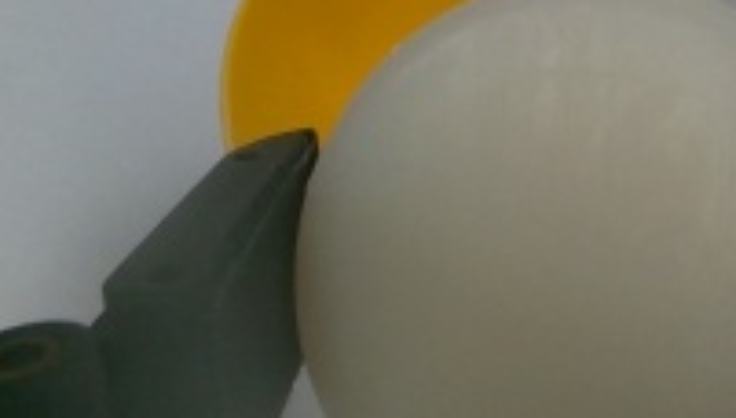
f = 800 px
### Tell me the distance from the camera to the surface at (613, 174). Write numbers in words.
three inches

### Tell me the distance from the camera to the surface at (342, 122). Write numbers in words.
three inches

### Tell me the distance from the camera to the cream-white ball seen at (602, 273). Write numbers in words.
three inches

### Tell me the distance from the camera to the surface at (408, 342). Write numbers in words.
three inches

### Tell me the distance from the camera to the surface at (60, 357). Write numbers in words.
three inches

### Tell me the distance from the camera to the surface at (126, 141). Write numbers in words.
eight inches

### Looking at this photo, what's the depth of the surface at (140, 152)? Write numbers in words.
eight inches

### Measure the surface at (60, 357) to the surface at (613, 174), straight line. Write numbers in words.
two inches

